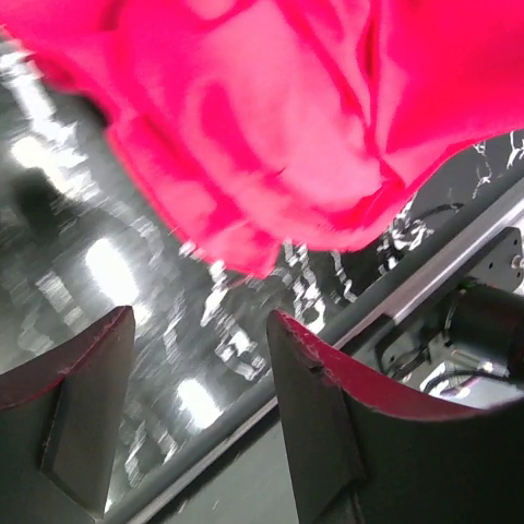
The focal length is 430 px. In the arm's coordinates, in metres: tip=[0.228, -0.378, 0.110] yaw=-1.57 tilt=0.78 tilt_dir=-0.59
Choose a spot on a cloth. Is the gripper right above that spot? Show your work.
Cloth: pixel (273, 122)
Spot straight below the gripper: (114, 263)
Offset right in the picture: about 0.071 m
Offset up in the picture: about 0.074 m
Picture right, in the arm's axes = (cos(yaw), sin(yaw)) = (cos(-1.57), sin(-1.57)) = (0.001, -1.000)
Picture up, in the arm's axes = (-sin(yaw), cos(yaw)) = (1.000, 0.001)
Move = offset right * picture right + offset up * picture up = 0.071 * (0.001, -1.000) + 0.074 * (1.000, 0.001) = (0.074, -0.071) m
Target = tip + move = (0.228, -0.378) + (0.074, -0.071) = (0.302, -0.449) m
Distance to move = sqrt(0.074^2 + (-0.071)^2) = 0.103 m
Lined up (within 0.02 m)? 0.103 >= 0.02, so no
